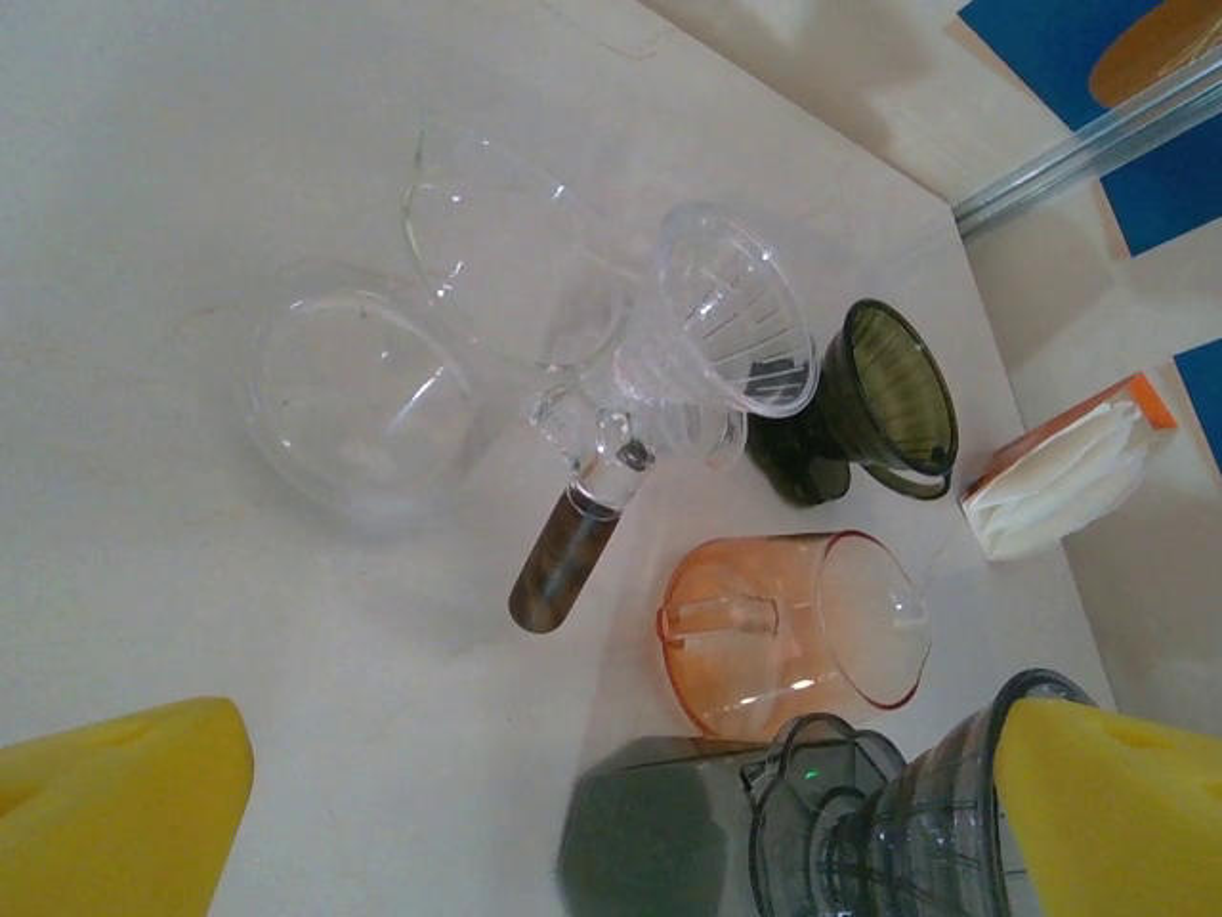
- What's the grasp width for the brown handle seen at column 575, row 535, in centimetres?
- 2.0 cm.
